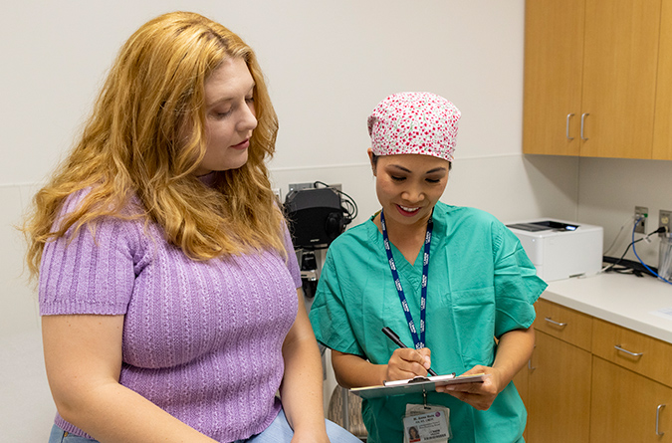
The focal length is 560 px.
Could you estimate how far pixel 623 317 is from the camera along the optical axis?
2.03 meters

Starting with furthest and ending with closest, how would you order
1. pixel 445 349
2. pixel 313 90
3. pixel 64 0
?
pixel 313 90 → pixel 64 0 → pixel 445 349

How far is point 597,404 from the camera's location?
222 cm

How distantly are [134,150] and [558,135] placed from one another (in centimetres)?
220

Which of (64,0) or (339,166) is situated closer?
(64,0)

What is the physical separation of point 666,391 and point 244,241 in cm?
161

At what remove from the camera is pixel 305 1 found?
2330mm

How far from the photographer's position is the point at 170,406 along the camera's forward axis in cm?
102

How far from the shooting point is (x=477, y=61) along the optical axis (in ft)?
8.86

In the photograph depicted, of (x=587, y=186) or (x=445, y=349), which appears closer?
(x=445, y=349)

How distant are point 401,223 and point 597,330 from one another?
125 centimetres

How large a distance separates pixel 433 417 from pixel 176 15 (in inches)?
38.9

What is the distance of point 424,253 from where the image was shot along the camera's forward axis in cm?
134

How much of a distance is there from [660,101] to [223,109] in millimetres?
1840

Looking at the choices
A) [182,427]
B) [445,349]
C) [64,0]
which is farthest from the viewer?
[64,0]

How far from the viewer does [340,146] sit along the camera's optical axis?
8.11ft

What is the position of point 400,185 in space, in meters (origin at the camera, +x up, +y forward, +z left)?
(0.08, 1.24, -0.14)

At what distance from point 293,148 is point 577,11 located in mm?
1415

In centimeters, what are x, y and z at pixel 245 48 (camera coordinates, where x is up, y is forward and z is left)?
(34, 110, 18)

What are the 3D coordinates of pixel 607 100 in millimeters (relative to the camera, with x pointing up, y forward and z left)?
(518, 2400, -1159)

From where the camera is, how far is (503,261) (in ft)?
4.34

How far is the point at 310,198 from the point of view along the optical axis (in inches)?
86.9

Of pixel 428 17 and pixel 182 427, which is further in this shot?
pixel 428 17
